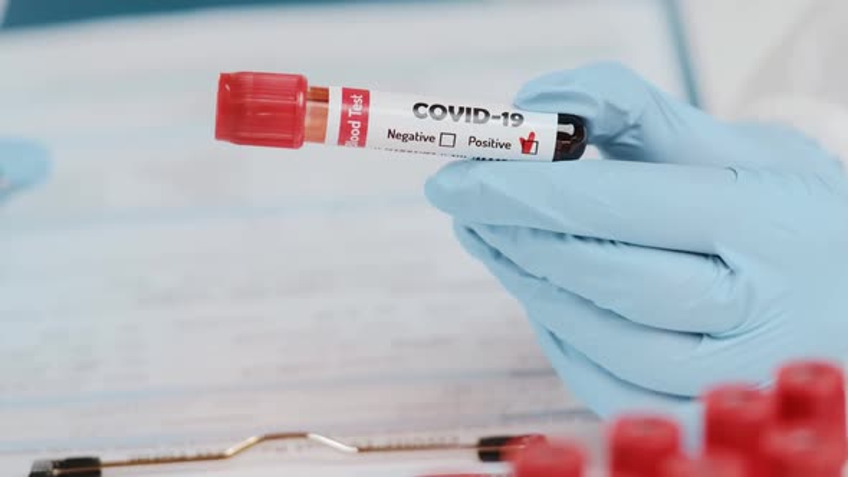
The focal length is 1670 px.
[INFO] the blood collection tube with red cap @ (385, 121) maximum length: 8.1 cm
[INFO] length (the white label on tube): 5.0 cm
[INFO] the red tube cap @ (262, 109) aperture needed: 1.6 cm
